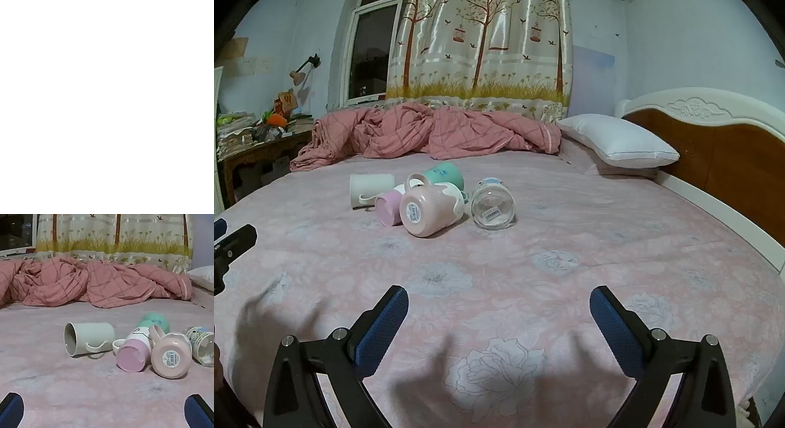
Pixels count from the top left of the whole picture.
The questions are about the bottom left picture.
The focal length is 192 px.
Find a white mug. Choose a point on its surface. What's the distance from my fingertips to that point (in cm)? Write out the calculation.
Where the fingertips would meet: pixel (101, 389), depth ~ 13.1 cm
White mug: pixel (89, 339), depth ~ 44.6 cm
Forward = object depth - fingertip depth = 44.6 - 13.1 = 31.5 cm
Right of the fingertips ~ -2.8 cm
Down from the fingertips ~ -3.6 cm
Straight-line distance = sqrt(forward**2 + right**2 + down**2) = sqrt(31.5**2 + (-2.8)**2 + (-3.6)**2) = 31.8 cm
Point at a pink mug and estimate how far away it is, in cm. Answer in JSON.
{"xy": [170, 356], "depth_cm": 35.3}
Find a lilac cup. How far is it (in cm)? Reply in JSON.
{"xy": [133, 354], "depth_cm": 38.5}
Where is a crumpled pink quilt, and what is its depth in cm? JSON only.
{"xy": [66, 284], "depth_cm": 104.6}
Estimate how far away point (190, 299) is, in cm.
123.6
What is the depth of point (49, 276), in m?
1.062
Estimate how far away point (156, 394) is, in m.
0.310
